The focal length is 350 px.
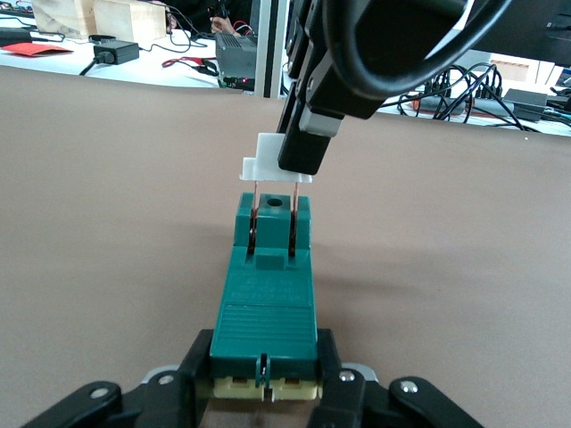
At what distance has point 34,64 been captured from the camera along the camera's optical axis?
0.59m

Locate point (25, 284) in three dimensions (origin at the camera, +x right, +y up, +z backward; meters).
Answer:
(-0.141, -0.036, -0.184)

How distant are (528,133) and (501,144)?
0.403ft

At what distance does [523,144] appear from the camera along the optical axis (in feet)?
1.74

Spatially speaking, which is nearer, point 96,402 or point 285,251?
point 96,402

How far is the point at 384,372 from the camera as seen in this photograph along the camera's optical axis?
0.17 m

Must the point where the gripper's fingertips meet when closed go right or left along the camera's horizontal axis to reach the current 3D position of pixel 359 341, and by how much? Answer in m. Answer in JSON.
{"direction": "right", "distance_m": 0.048}

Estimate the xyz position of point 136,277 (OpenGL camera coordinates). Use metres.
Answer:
(-0.087, -0.035, -0.199)

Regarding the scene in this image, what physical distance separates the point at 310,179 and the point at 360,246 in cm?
9.4

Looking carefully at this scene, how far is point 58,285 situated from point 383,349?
177 mm

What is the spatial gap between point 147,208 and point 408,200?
226 millimetres

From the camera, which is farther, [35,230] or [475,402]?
[35,230]

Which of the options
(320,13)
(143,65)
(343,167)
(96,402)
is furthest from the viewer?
(143,65)

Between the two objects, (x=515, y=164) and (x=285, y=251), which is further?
(x=515, y=164)

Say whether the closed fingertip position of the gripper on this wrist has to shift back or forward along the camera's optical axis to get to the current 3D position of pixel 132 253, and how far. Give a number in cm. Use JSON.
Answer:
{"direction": "forward", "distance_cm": 5.1}

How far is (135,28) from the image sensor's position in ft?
2.80

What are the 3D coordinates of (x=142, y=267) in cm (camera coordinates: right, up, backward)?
(-8.7, -3.0, -20.6)

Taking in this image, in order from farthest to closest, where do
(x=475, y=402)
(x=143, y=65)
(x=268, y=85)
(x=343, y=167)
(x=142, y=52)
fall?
(x=142, y=52) → (x=143, y=65) → (x=268, y=85) → (x=343, y=167) → (x=475, y=402)

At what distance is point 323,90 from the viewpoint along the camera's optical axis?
0.422 ft

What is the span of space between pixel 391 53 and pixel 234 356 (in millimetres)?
118

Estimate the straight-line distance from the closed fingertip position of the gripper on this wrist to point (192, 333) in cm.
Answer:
3.9

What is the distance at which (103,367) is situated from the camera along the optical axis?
0.497 ft

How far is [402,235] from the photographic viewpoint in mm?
269

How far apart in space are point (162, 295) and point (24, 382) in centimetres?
6.7

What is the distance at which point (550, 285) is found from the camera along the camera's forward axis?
0.782 feet

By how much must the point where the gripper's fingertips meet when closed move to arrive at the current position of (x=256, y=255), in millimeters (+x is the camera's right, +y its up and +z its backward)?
(-6, 43, -11)

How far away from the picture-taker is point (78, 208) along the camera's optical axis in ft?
0.81
